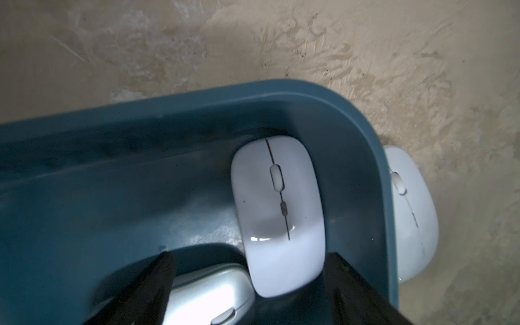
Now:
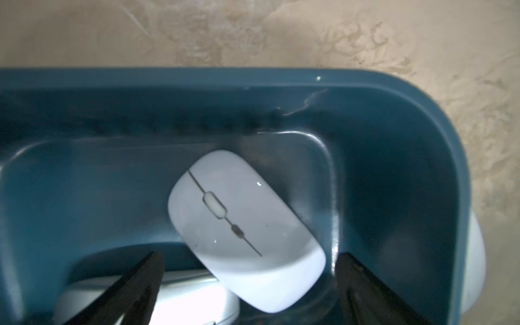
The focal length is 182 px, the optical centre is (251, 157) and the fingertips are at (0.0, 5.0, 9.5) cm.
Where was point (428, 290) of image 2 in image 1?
[374, 261]
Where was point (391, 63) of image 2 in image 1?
[332, 52]
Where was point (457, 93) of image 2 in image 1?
[398, 70]
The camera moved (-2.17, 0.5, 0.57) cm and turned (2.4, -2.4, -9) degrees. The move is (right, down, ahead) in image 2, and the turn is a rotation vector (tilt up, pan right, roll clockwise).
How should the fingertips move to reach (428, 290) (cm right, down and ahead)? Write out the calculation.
In image 1: (374, 261)
Lens distortion: small
With the camera's turn undone = (374, 261) rotated by (-2.4, 2.4, 9) degrees = (369, 294)
Disparity in x = 369 - 428 = -59 px
Pixels from centre = 369 - 251 = 118 px
Depth = (focal length * move right - pixels from centre * move ahead) / disparity = (182 * (-2.17) - 118 * 0.57) / (-59) = (-394.94 - 67.26) / (-59) = -462.2 / (-59) = 7.8 cm
Right of the camera ≈ 7.6 cm
Down from the camera ≈ 5.4 cm
Offset = (right, down, depth) - fingertips = (7.6, 5.4, 7.8) - (0.0, 5.0, 9.5) = (7.6, 0.4, -1.7) cm
Between the fingers? no
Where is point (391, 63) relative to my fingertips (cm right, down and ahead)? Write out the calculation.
In image 1: (332, 52)
Lens distortion: small
With the camera's turn undone = (332, 52) rotated by (-2.4, 2.4, 9) degrees = (354, 74)
Disparity in x = 354 - 391 = -37 px
Pixels from centre = 354 - 251 = 103 px
Depth = (focal length * move right - pixels from centre * move ahead) / disparity = (182 * (-2.17) - 103 * 0.57) / (-37) = (-394.94 - 58.71) / (-37) = -453.65 / (-37) = 12.3 cm
Right of the camera ≈ 9.5 cm
Down from the camera ≈ -6.0 cm
Offset = (right, down, depth) - fingertips = (9.5, -6.0, 12.3) - (0.0, 5.0, 9.5) = (9.5, -11.0, 2.8) cm
Between the fingers? no
